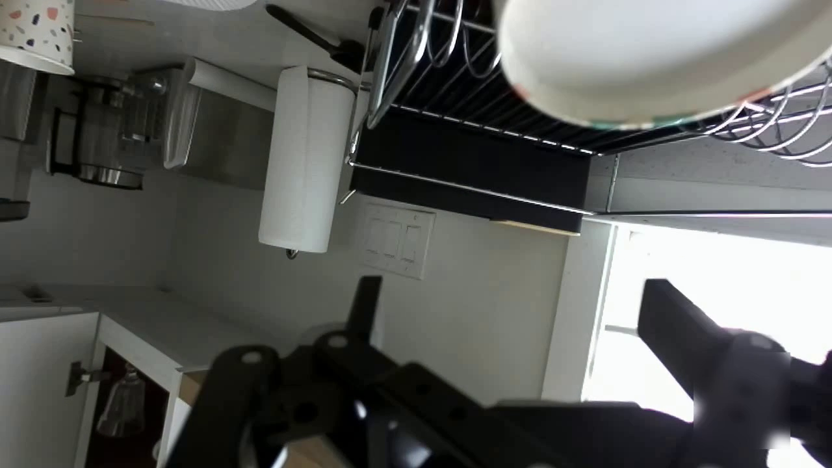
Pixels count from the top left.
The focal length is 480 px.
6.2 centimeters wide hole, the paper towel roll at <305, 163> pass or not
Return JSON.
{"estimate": false}
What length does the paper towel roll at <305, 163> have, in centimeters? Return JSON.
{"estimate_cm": 29}
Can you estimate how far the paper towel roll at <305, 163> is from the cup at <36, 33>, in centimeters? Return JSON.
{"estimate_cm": 35}
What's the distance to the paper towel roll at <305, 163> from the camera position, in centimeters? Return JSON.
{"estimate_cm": 76}
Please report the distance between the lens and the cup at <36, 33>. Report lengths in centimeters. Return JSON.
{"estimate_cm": 53}
